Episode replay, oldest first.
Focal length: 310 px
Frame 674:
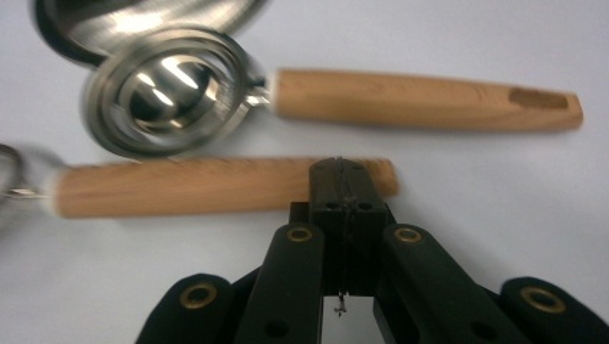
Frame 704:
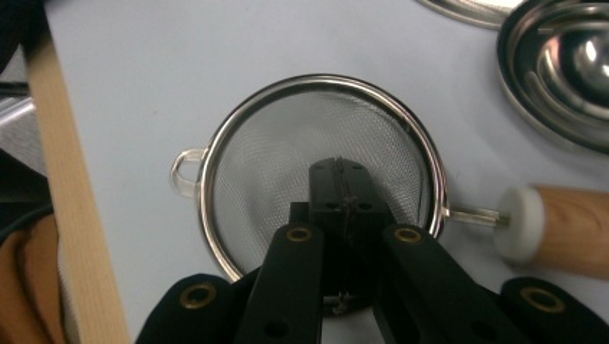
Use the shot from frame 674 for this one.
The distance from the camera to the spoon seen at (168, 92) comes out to 5.4 inches.
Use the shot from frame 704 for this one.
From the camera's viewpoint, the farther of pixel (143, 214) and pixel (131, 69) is pixel (131, 69).
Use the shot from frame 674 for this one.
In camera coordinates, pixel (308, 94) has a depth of 4.8 inches.
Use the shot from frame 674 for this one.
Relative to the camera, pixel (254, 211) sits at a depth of 4.9 inches.
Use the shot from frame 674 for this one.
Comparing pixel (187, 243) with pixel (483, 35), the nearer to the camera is pixel (187, 243).
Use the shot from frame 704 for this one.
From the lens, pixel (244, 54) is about 5.8 inches away.
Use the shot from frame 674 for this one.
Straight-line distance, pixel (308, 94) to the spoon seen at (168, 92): 2.5 inches.
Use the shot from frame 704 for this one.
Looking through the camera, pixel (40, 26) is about 7.6 inches away.
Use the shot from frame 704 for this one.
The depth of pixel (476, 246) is 4.0 inches.
